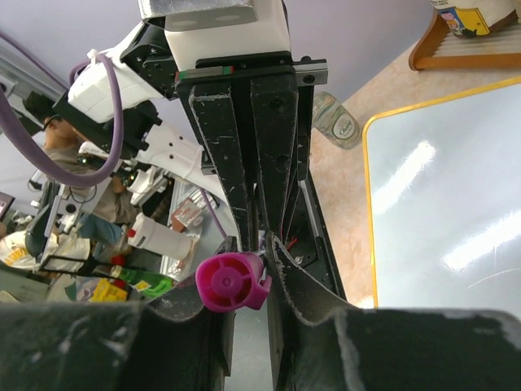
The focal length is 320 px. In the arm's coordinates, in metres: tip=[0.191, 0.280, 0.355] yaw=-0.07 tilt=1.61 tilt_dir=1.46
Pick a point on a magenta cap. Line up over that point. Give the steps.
Magenta cap: pixel (230, 285)
Spot straight below the gripper: (484, 381)
Offset right in the image ≈ 0.035 m (measured parallel to the ground, though from here the point appears left of the landing spot)
Offset up in the image ≈ -0.051 m (measured parallel to the ground, though from here the point appears above the landing spot)
Image right, in the arm's axes = (cos(yaw), sin(yaw)) = (cos(-0.07), sin(-0.07)) = (0.998, -0.070)
Image up, in the arm's axes = (-sin(yaw), cos(yaw)) = (0.070, 0.998)
Move = offset right × image right + offset up × image up = 0.035 × (0.998, -0.070) + (-0.051) × (0.070, 0.998) = (0.031, -0.053) m
New position = tip + move = (0.191, 0.280) + (0.031, -0.053) = (0.222, 0.227) m
Length of the move = √(0.031² + (-0.053)²) = 0.061 m
Lined up already (within 0.02 m)? 0.061 ≥ 0.02, so no
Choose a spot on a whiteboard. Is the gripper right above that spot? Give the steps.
Whiteboard: pixel (444, 156)
Spot straight below the gripper: (484, 381)
Offset right in the image ≈ 0.081 m (measured parallel to the ground, though from here the point appears left of the landing spot)
Offset up in the image ≈ 0.168 m
Image right, in the arm's axes = (cos(yaw), sin(yaw)) = (cos(-0.07), sin(-0.07)) = (0.998, -0.070)
Image up, in the arm's axes = (-sin(yaw), cos(yaw)) = (0.070, 0.998)
Move = offset right × image right + offset up × image up = 0.081 × (0.998, -0.070) + 0.168 × (0.070, 0.998) = (0.093, 0.162) m
New position = tip + move = (0.191, 0.280) + (0.093, 0.162) = (0.284, 0.442) m
Length of the move = √(0.093² + 0.162²) = 0.187 m
Lined up (within 0.02 m)? 0.187 ≥ 0.02, so no
